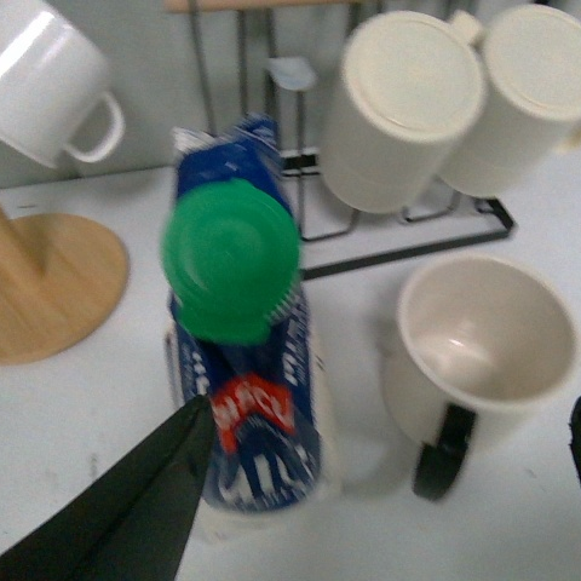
Operator: If this photo were flipped horizontally, would the small white mug at <30, 73> appear on the right or left side of the gripper?
Robot: Right.
Operator: From the camera's view, would pushing the green cap at <229, 260> on its right side make it slide toward the wooden mug tree at <23, 283>?
Robot: Yes.
Operator: If a sonar at the camera pinged, whose echo would come back last, the wooden mug tree at <23, 283> or the green cap at <229, 260>?
Robot: The wooden mug tree.
Operator: Which side of the green cap at <229, 260> would I tap, left or right as seen in the image, to move it farther from the small white mug at <30, 73>?
Robot: Left.
Operator: If someone said the camera shows the wooden mug tree at <23, 283> on the gripper's left, would you agree or disagree?
Robot: Agree.
